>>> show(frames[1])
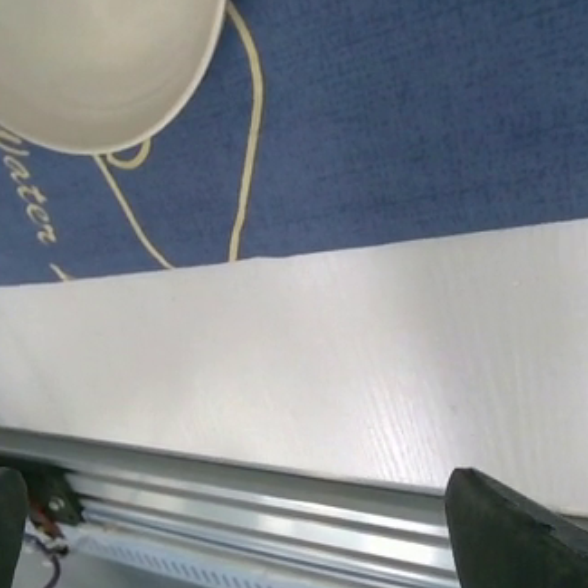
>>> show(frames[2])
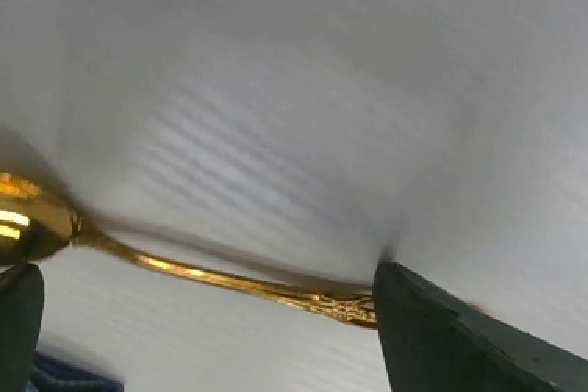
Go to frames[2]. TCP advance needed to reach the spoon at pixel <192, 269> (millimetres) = 5
